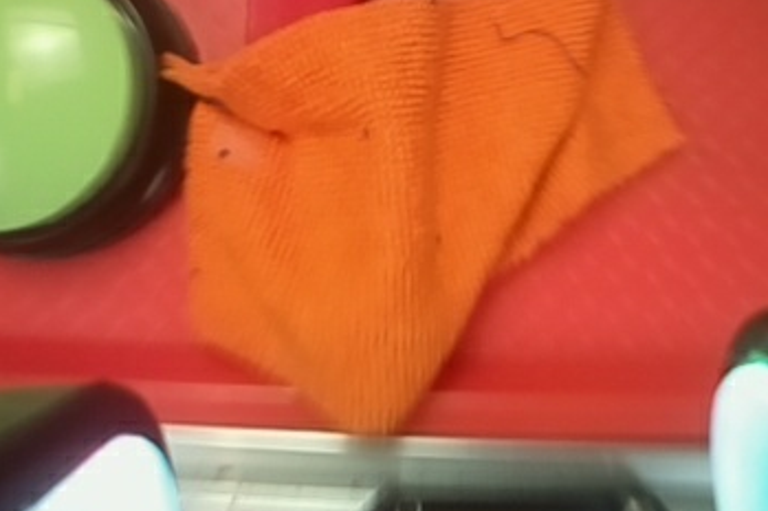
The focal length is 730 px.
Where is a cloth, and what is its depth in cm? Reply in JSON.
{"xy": [399, 188], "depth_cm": 19.6}
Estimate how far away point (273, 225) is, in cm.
20.2
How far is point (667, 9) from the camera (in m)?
0.22
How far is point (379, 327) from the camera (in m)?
0.19
